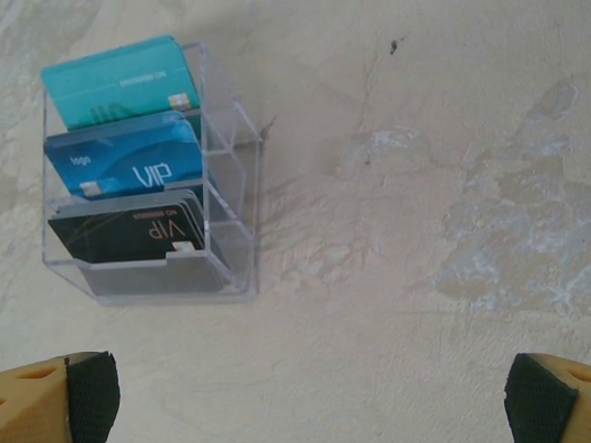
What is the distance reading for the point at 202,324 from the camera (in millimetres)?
245

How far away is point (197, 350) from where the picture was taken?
9.55 inches

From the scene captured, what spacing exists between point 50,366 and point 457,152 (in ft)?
0.63

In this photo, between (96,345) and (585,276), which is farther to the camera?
(96,345)

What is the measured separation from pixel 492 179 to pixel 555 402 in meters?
0.15

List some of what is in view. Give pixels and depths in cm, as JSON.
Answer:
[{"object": "credit cards", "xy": [123, 166], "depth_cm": 22.8}, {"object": "card holder", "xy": [232, 183], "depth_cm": 24.8}]

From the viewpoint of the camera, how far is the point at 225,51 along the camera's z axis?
29.0cm

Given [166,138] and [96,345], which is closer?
[166,138]

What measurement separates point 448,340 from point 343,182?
0.09 meters

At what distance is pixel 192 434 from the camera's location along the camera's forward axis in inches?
9.11

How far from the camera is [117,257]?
23.0cm

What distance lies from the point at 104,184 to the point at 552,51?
23.7 centimetres

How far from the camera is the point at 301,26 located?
0.27 m

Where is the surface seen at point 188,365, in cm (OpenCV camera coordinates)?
(-5.7, 7.8, 24.2)

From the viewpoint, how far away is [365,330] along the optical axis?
212mm

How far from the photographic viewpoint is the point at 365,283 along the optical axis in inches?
8.56

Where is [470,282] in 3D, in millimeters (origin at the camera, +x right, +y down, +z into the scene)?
(80, 28, 200)
